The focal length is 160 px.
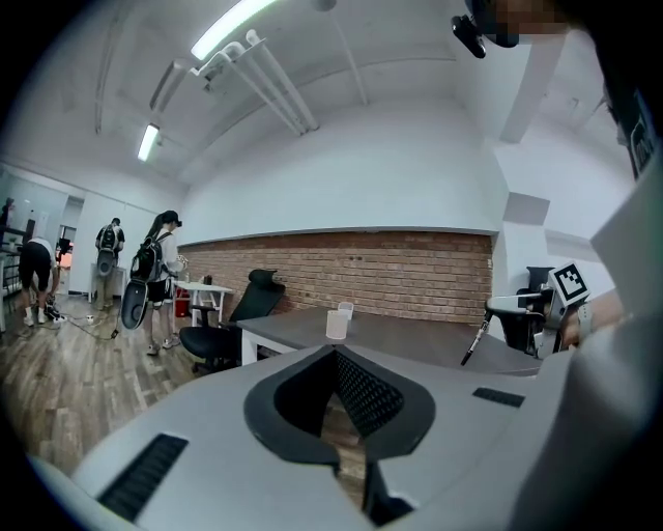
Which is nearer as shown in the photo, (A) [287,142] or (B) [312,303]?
(B) [312,303]

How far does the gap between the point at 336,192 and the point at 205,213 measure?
8.540ft

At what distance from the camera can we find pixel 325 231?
4.558 feet

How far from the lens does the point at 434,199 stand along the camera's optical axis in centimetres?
101.6

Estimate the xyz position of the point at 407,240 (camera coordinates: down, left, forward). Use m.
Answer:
(-0.201, -0.610, 1.190)

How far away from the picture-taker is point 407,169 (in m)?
1.119

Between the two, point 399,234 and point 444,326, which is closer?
point 444,326

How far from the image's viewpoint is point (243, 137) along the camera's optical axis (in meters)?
1.970

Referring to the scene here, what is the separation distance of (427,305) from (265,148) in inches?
110.18

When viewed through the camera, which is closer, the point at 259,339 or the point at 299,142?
the point at 259,339

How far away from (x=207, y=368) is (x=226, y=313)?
997 mm

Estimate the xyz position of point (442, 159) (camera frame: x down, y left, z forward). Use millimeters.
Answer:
(-896, -933, 1010)

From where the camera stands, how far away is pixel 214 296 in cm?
193.8

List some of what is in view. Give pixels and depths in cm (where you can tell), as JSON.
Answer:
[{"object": "pen holder", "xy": [337, 324], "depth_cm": 60.3}, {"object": "marker", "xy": [473, 341]}]

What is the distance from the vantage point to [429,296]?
1072 millimetres

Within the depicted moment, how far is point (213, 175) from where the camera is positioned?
8.265ft

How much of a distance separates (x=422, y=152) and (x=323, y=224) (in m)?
1.095

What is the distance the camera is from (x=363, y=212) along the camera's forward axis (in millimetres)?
1222
